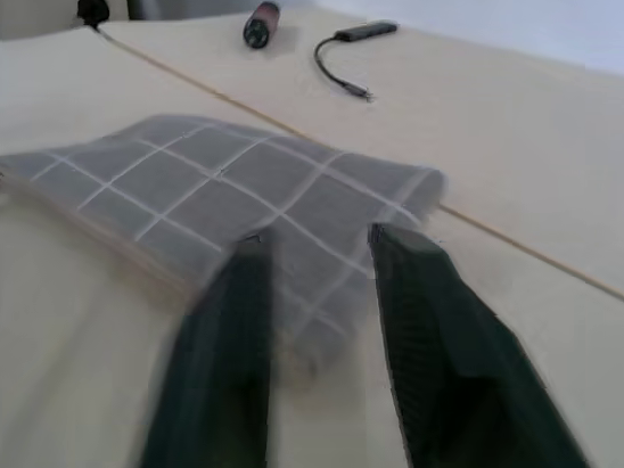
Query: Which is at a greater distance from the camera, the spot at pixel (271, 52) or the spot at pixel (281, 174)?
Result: The spot at pixel (271, 52).
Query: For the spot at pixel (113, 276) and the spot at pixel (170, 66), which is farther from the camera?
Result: The spot at pixel (170, 66).
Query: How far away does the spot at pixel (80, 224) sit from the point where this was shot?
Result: 0.184 meters.
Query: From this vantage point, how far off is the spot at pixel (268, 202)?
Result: 0.188 meters.
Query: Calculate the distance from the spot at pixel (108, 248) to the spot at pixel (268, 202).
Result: 0.070 meters.
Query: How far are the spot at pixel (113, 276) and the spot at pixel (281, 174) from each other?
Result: 0.085 meters.
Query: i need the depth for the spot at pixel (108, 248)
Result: 0.185 meters.
